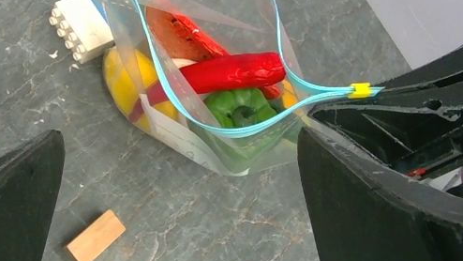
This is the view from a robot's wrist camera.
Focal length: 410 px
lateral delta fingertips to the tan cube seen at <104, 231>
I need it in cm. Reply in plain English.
7.0 cm to the left, more or less.
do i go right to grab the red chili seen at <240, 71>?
yes
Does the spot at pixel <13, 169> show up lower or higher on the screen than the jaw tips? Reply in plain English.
The spot at pixel <13, 169> is lower in the photo.
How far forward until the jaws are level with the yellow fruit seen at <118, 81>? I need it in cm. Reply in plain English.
About 18.4 cm along the axis.
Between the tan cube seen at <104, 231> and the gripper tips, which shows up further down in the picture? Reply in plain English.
In the picture, the tan cube seen at <104, 231> appears further down.
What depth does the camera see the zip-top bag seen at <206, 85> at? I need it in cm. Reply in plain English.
32.5 cm, roughly.
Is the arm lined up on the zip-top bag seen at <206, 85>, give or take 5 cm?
no
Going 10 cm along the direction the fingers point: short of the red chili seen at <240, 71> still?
yes
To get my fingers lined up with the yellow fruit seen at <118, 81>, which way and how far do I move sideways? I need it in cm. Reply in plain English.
Around 6.3 cm to the left.
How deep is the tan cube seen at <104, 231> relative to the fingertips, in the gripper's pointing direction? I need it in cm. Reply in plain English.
5.1 cm in the pointing direction.
